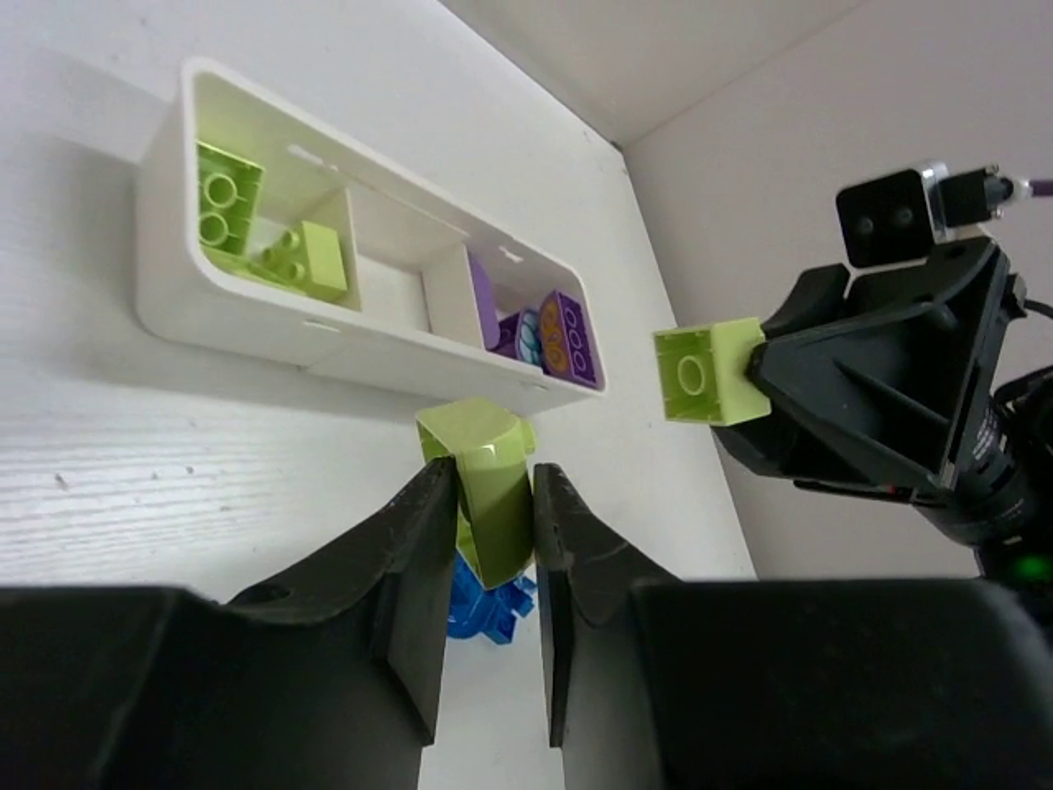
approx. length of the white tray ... 25.7 cm
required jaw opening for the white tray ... 11.0 cm
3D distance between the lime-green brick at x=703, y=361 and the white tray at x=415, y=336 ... 13.7 cm
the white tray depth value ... 28.3 cm
